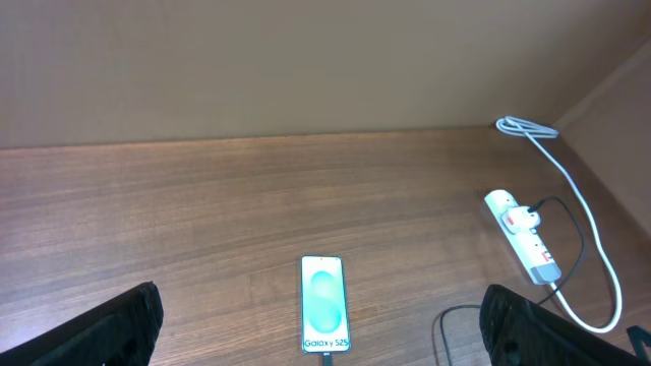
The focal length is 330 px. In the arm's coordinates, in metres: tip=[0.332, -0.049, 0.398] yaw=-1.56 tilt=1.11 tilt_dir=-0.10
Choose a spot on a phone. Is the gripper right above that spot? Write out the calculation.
Phone: at (327, 330)
Where the gripper would land: below the image
Offset right in the image ≈ 0.097 m
Offset up in the image ≈ 0.088 m
Image right, in the arm's axes = (cos(yaw), sin(yaw)) = (cos(-1.56), sin(-1.56)) = (0.011, -1.000)
Image up, in the arm's axes = (-sin(yaw), cos(yaw)) = (1.000, 0.011)
Move = offset right × image right + offset up × image up = 0.097 × (0.011, -1.000) + 0.088 × (1.000, 0.011) = (0.089, -0.096) m
Goal = tip + move = (0.332, -0.049) + (0.089, -0.096) = (0.421, -0.145) m
Length of the move = √(0.089² + (-0.096)²) = 0.131 m
Lined up (within 0.02 m)? 0.131 ≥ 0.02, so no
